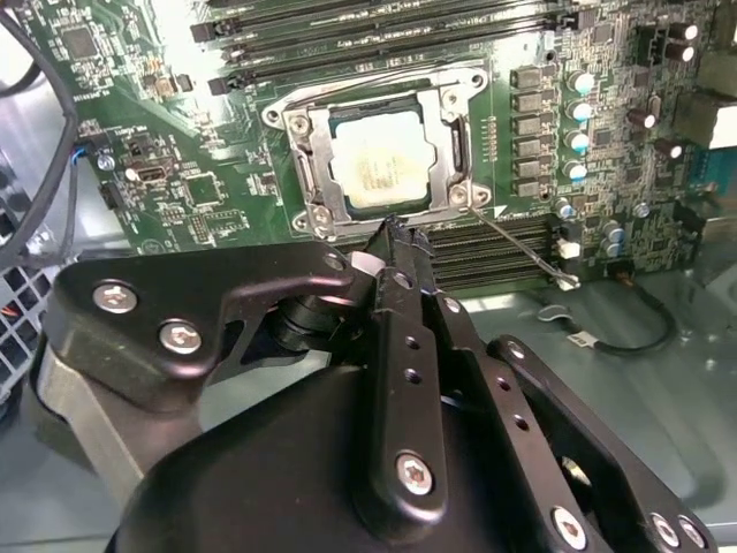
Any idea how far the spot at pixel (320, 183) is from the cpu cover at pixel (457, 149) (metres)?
0.067
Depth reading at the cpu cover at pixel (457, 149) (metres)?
0.214
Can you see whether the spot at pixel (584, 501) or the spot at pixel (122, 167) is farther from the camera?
spot at pixel (122, 167)
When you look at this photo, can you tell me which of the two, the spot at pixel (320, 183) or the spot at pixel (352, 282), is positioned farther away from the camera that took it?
spot at pixel (320, 183)
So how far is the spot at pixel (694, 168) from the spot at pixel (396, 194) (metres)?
0.146
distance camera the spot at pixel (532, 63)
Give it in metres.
0.198
